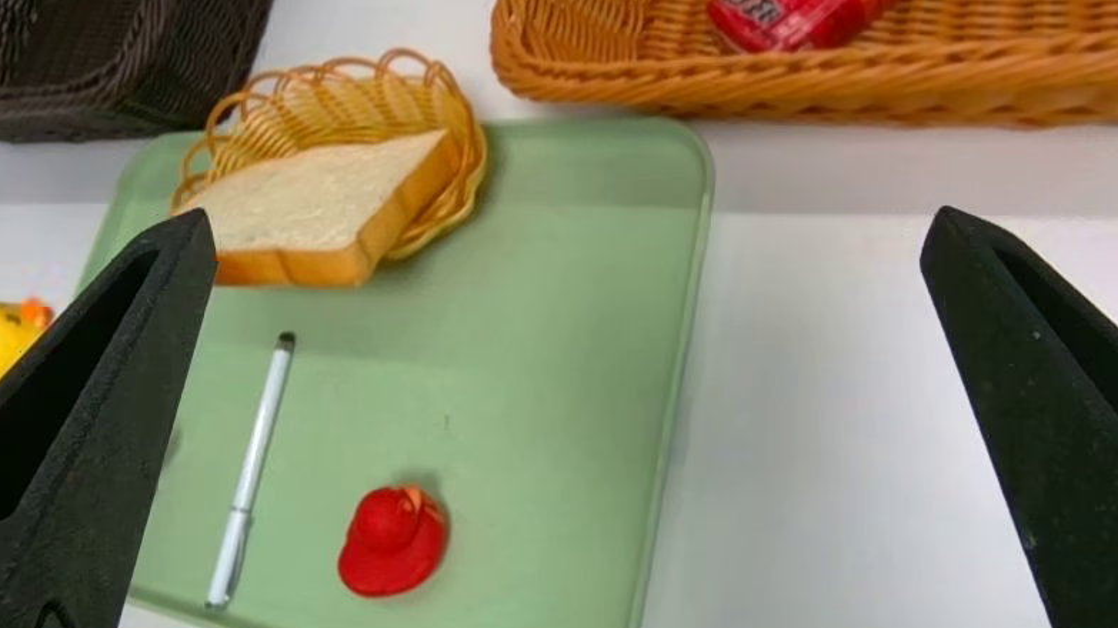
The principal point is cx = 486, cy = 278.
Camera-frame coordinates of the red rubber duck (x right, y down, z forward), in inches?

(-1.5, 4.4, 15.0)

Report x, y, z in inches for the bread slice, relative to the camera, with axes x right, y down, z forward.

(-3.1, -1.2, 16.3)

